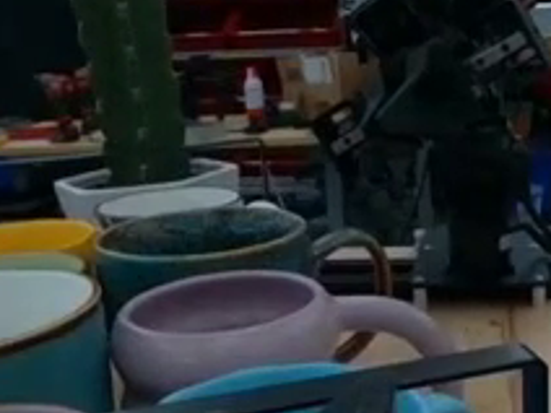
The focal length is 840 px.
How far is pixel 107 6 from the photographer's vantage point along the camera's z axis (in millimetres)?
674

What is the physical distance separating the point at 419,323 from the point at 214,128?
8.858 ft

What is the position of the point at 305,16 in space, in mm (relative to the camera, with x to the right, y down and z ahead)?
(143, -785, 3607)

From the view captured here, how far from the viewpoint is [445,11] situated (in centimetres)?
58.8

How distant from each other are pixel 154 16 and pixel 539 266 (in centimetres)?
39.1

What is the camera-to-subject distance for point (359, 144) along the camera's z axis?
629 mm

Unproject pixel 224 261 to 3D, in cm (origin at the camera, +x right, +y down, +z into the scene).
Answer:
(-2.0, 2.4, 36.9)

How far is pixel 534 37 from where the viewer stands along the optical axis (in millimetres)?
550

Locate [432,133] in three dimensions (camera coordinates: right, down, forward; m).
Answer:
(0.106, -0.049, 0.559)

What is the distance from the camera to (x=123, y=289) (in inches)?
14.98

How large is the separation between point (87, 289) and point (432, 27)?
35.9 cm

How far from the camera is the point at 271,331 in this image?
0.29 meters

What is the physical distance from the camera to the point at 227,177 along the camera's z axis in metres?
0.69

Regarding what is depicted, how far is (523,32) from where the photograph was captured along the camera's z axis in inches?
21.77

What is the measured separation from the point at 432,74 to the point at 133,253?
24.5 centimetres

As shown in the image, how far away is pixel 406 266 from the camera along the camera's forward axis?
0.82 m
